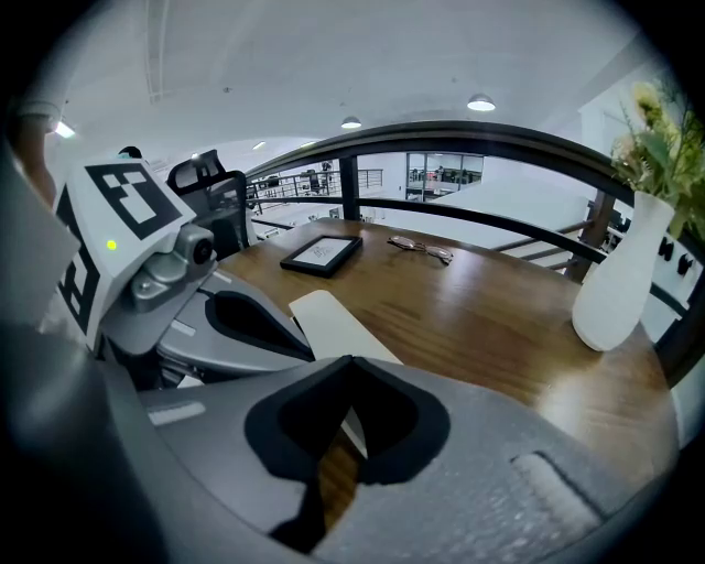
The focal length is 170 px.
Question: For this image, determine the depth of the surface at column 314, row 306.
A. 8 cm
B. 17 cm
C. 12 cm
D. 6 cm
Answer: B. 17 cm

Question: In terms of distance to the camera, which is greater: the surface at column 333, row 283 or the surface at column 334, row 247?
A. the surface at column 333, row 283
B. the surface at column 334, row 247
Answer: B. the surface at column 334, row 247

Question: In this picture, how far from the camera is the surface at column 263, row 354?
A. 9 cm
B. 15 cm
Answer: A. 9 cm

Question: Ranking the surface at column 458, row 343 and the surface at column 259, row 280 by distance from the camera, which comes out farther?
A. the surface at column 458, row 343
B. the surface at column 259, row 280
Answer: B. the surface at column 259, row 280

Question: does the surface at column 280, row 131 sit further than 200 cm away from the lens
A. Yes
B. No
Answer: A. Yes

